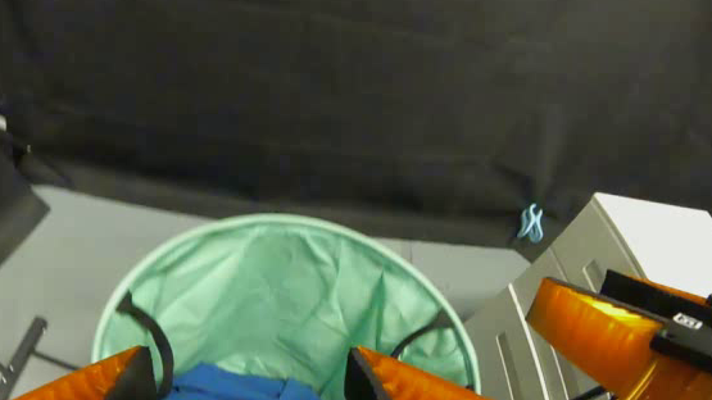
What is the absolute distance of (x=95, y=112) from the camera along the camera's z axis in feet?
2.549

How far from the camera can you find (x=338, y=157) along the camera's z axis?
3.110 feet

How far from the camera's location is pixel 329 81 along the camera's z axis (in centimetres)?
77.6

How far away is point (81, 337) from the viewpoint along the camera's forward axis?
0.652 m

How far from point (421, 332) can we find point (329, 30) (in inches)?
22.87

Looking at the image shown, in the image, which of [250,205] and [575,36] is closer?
[575,36]

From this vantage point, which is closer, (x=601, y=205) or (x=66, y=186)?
(x=601, y=205)

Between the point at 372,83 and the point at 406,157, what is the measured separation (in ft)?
0.785

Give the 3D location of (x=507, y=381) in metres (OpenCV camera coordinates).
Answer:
(0.289, 0.362, 0.635)

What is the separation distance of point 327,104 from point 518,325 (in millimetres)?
606

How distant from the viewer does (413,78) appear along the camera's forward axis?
0.782 meters

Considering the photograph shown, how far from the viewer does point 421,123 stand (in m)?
0.878

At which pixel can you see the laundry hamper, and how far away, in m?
(285, 289), 0.539 m

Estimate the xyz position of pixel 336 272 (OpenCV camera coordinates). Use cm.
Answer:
(-2.2, 10.3, 50.8)

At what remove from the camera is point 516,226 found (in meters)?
1.226

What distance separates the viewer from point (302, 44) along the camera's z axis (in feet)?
2.306

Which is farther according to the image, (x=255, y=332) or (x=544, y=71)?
(x=544, y=71)

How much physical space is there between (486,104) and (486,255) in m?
0.614
